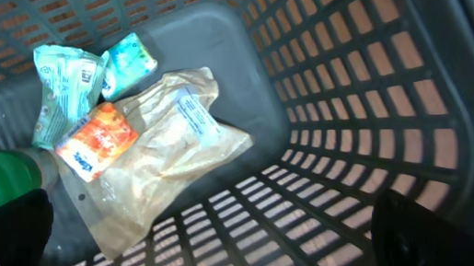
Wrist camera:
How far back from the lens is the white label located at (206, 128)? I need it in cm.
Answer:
32.7 cm
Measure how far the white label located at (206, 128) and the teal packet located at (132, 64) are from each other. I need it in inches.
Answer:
4.5 in
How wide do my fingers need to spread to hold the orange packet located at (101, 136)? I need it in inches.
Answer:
3.0 in
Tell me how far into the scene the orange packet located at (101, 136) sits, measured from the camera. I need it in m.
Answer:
0.316 m
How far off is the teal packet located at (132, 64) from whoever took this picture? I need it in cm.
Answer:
34.8 cm
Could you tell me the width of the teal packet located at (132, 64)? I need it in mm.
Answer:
62 mm
